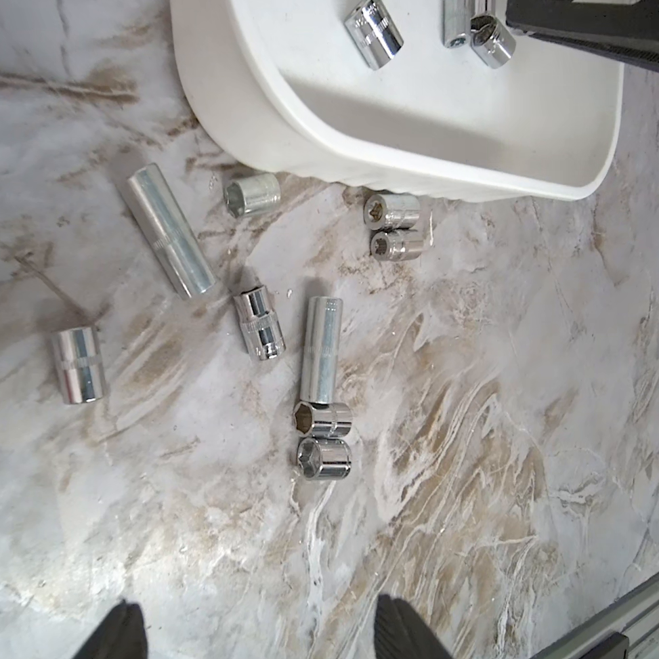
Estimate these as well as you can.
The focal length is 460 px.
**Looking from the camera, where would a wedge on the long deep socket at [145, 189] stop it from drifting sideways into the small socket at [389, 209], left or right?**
Right

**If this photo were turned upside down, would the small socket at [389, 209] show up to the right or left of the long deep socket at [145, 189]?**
Left

